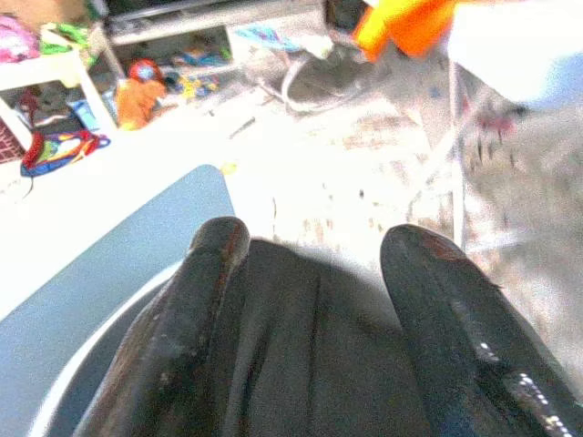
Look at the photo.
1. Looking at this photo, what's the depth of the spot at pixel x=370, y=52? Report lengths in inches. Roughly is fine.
Maybe 17 in.
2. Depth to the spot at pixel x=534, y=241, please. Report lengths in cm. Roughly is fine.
Around 103 cm.
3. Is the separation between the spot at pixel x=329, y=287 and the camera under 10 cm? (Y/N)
N.
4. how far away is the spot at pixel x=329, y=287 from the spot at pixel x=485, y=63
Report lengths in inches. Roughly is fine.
Straight line: 10 in.
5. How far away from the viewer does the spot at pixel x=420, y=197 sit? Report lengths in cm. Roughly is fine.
Estimated at 119 cm.
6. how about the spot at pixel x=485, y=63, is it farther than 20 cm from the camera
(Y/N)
Y.
